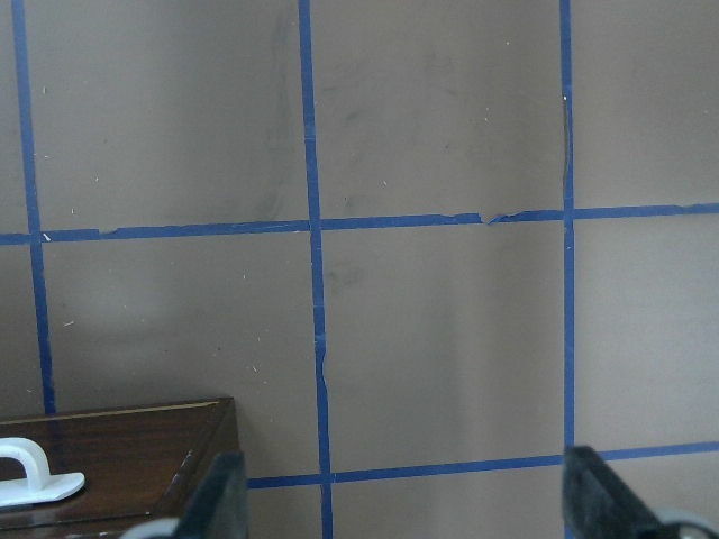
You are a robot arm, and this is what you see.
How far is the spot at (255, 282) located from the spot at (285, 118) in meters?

0.149 m

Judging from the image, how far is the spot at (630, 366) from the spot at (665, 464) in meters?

0.110 m or so.

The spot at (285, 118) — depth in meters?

Roughly 0.463 m from the viewpoint.

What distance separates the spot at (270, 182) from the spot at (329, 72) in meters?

Somewhere around 0.111 m.

